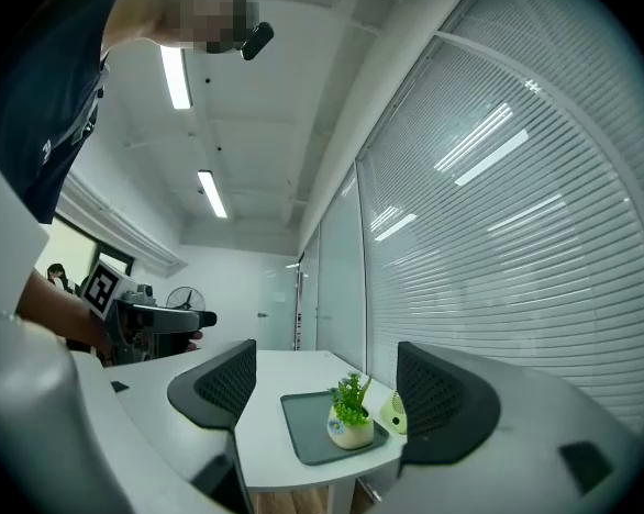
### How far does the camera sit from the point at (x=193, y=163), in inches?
83 inches

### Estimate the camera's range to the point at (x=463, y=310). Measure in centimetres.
38 centimetres

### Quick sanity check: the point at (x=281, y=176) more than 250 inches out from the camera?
No

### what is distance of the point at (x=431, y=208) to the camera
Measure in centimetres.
55 centimetres

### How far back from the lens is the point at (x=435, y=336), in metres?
0.47 metres

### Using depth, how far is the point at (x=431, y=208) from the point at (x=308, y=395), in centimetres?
85 centimetres

